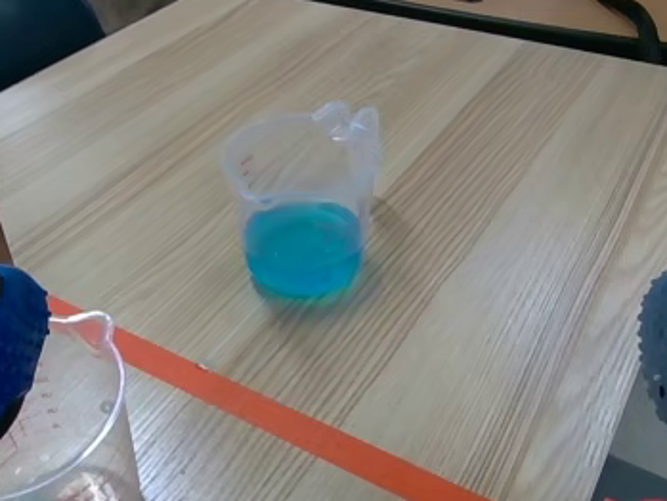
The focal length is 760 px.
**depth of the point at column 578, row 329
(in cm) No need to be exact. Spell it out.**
forty-four centimetres

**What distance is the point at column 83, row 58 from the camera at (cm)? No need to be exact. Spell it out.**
seventy-seven centimetres

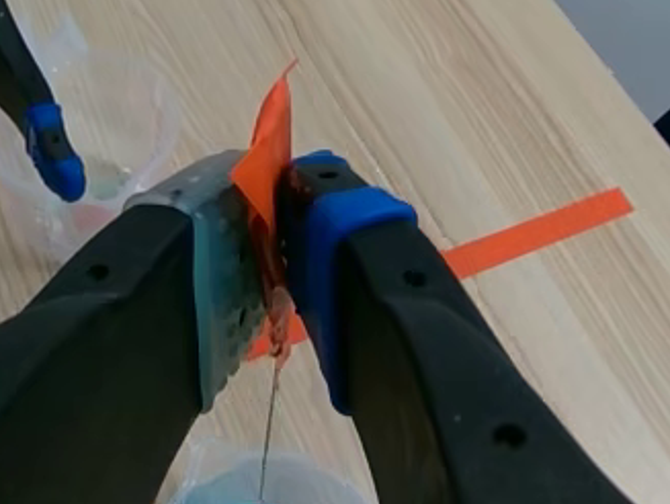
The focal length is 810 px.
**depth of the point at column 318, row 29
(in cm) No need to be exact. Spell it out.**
fifty-five centimetres

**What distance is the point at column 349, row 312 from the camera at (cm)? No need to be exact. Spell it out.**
ten centimetres

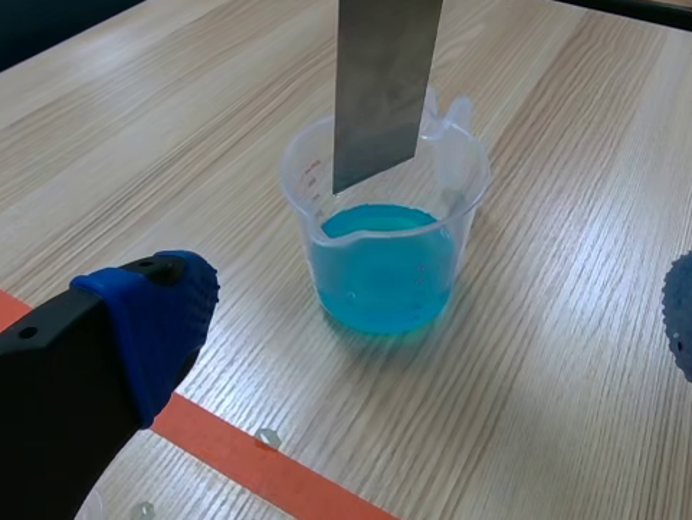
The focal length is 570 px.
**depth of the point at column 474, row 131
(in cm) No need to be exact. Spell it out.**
forty-one centimetres

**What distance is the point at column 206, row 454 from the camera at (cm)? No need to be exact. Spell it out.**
twenty-six centimetres

